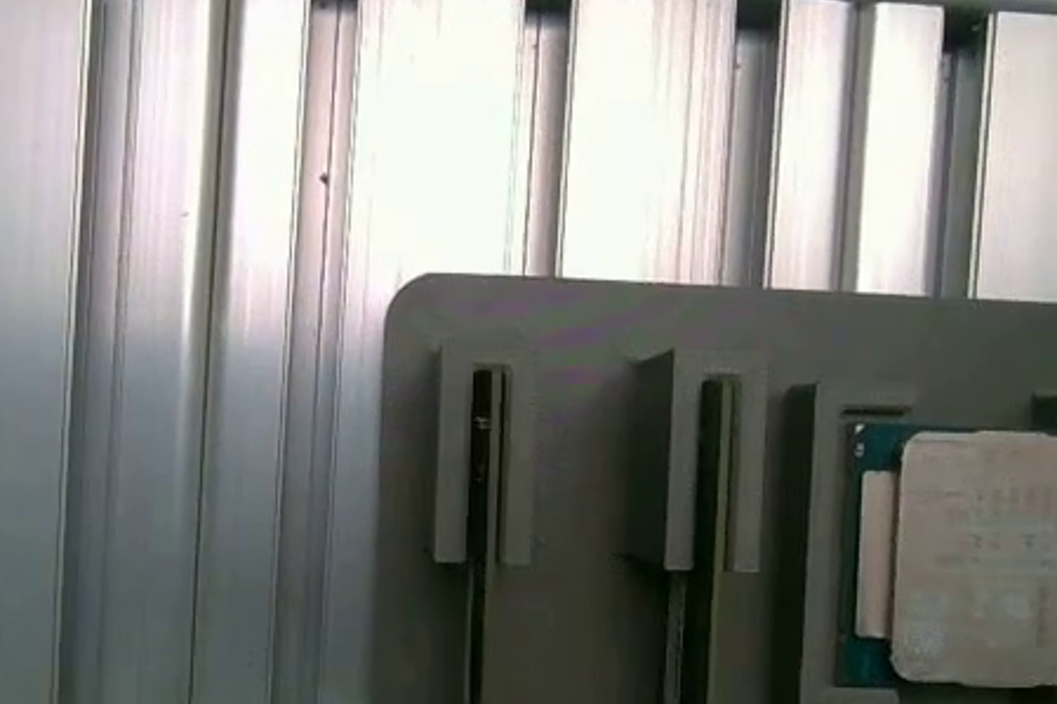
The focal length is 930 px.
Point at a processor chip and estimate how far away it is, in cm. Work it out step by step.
Pixel: (1006, 601)
Endpoints: (1002, 686), (1008, 434)
Size in the image = √((1008 - 1002)² + (686 - 434)²) = 252 px
True size ≈ 4.3 cm
Distance from the camera = focal length × true size / size in the image = 930 × 4.3 / 252 = 15.9 cm
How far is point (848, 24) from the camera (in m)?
0.174
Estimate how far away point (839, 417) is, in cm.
15.7
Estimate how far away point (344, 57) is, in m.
0.174
